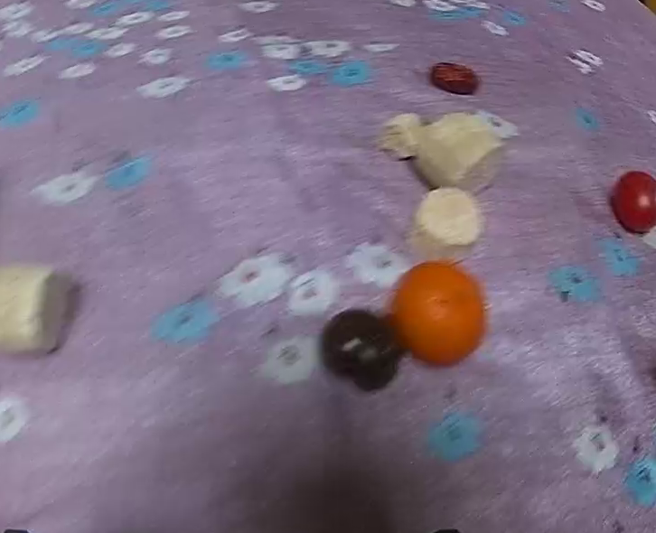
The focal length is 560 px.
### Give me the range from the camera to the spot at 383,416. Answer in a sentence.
I'd estimate 17.5 centimeters.

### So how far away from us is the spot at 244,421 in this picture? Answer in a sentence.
It's 16.8 centimeters away.

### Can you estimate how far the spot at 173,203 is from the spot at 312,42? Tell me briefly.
About 16.9 centimeters apart.

